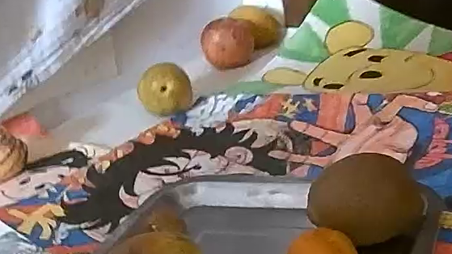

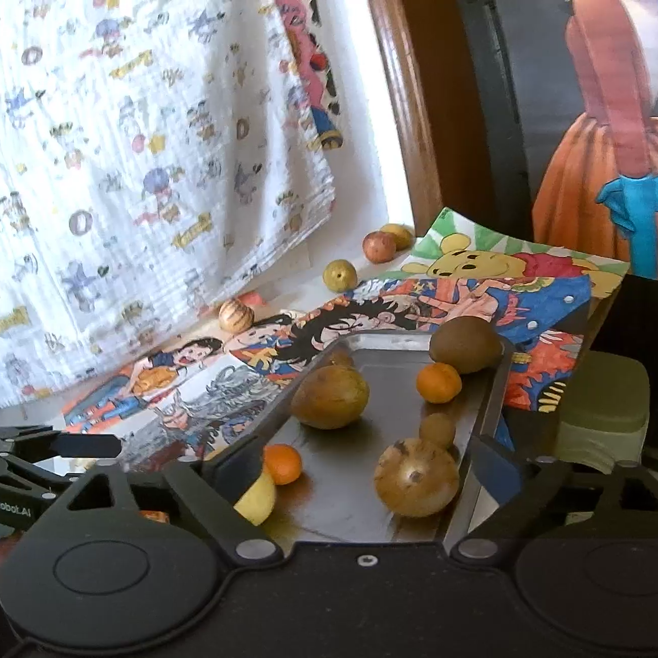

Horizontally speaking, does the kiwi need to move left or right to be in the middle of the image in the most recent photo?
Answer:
left
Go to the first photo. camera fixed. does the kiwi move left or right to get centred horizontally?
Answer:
left
